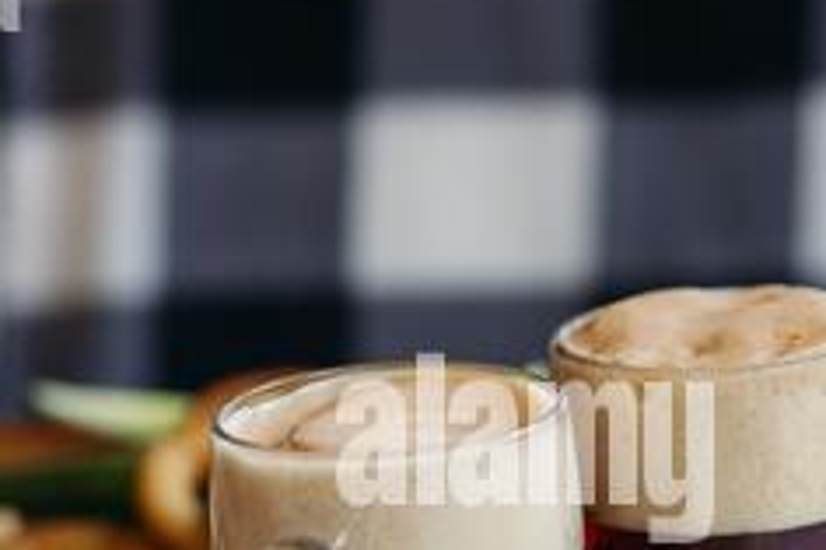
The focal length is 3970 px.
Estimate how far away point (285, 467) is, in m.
0.885
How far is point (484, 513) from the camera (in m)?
0.885
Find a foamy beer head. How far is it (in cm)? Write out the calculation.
Pixel: (404, 485)
Opposite edges: (215, 478), (575, 492)
Size in the image = √((575 - 215)² + (492 - 478)²) = 360 px
Real size ≈ 8.1 cm
Distance from the camera = focal length · real size / size in the image = 3970 · 8.1 / 360 = 89.3 cm
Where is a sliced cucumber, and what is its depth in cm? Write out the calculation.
Pixel: (110, 411)
Opposite edges: (29, 401), (183, 418)
Size in the image = √((183 - 29)² + (418 - 401)²) = 155 px
Real size ≈ 5.0 cm
Distance from the camera = focal length · real size / size in the image = 3970 · 5.0 / 155 = 128.1 cm
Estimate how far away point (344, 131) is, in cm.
162.5
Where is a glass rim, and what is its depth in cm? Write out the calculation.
Pixel: (393, 369)
Opposite edges: (215, 418), (565, 401)
Size in the image = √((565 - 215)² + (418 - 401)²) = 350 px
Real size ≈ 8.0 cm
Distance from the camera = focal length · real size / size in the image = 3970 · 8.0 / 350 = 90.7 cm
